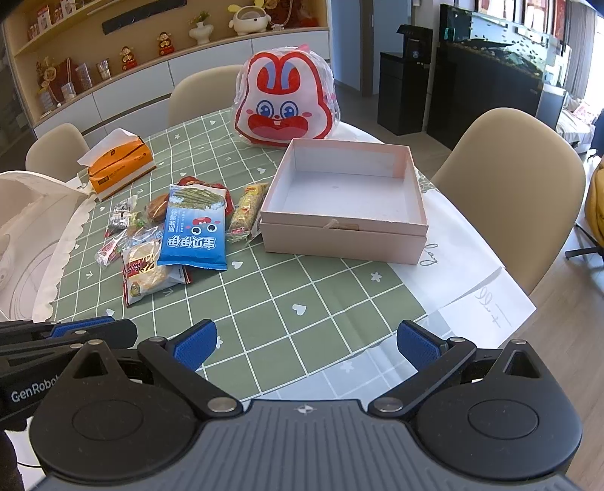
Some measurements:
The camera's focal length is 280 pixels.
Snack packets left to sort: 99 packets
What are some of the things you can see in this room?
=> table, chairs, snack packets, tissues, open box, fish tank
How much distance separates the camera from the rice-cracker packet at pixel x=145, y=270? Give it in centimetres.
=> 34.0 centimeters.
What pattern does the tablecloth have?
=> It has a grid of white lines on green, with small white hearts and stars.
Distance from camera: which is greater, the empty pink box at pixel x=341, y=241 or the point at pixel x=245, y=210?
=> The point at pixel x=245, y=210.
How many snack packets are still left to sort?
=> 99 packets
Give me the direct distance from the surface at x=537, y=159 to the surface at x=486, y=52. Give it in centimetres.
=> 163.6 centimeters.
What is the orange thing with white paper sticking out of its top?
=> a pack of tissues
